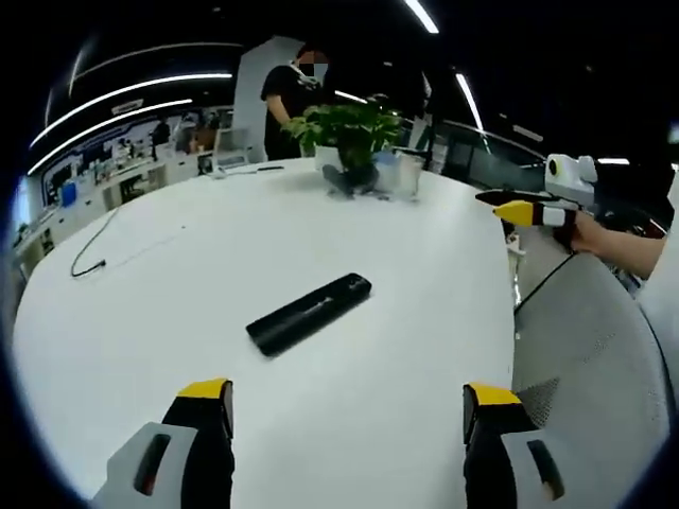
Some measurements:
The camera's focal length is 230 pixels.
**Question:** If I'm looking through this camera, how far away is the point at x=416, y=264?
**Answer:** 347 millimeters from the camera.

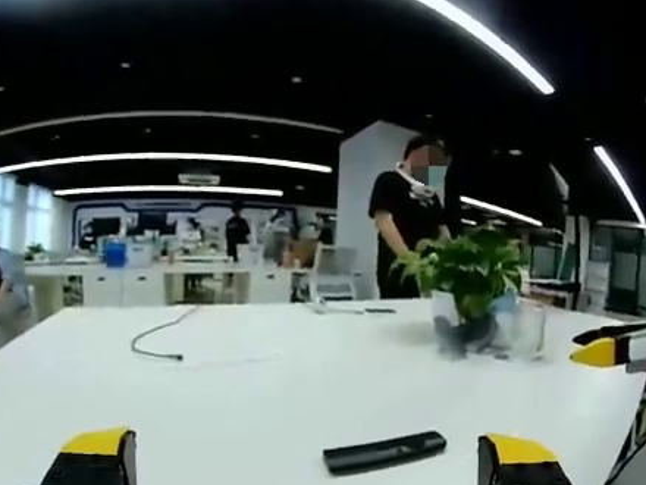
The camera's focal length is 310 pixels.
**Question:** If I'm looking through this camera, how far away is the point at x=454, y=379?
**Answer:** 509 millimeters from the camera.

